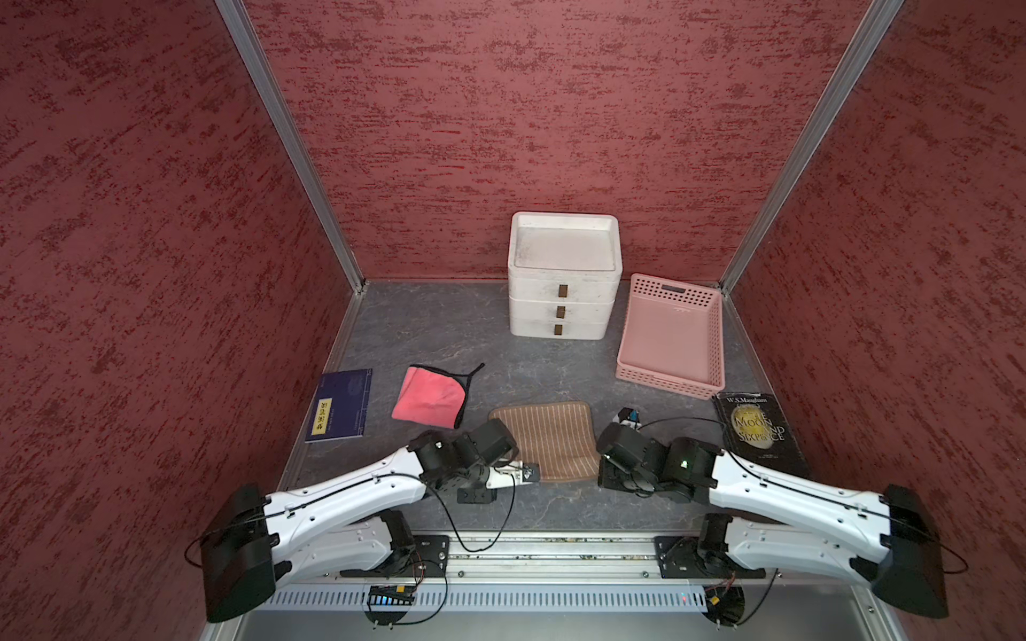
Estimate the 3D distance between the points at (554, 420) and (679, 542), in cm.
34.9
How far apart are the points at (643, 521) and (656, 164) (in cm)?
81.9
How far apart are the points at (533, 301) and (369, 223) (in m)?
0.53
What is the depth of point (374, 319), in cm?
115.5
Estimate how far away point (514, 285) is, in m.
0.95
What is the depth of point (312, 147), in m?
0.93
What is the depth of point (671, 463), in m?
0.55
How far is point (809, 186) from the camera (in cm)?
92.6
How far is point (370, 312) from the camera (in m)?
1.16
